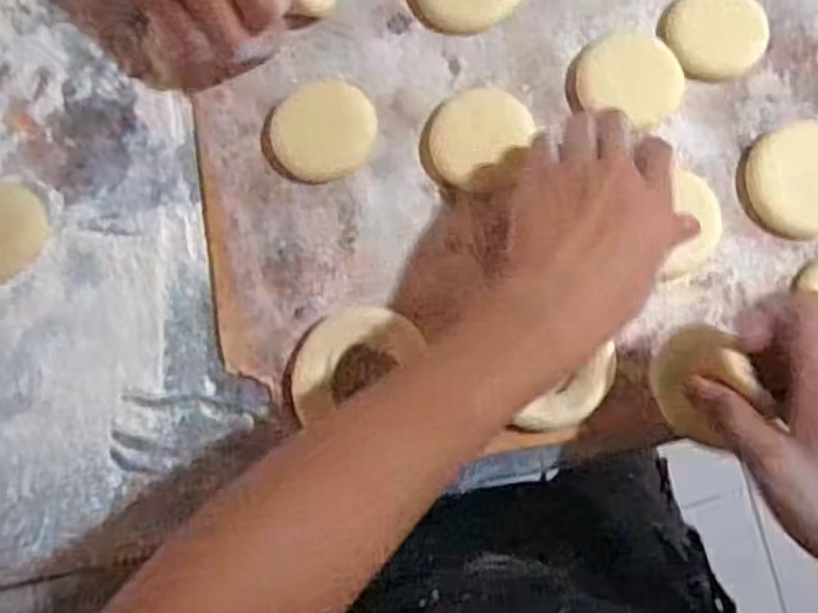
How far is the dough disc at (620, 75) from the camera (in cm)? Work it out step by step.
Opposite edges: (567, 81), (686, 81)
Actual size ~ 7.3 cm
Size in pixels = 686 - 567 = 119 px
Focal length ~ 770 px
Distance = focal length * actual size / size in pixels = 770 * 7.3 / 119 = 47.2 cm
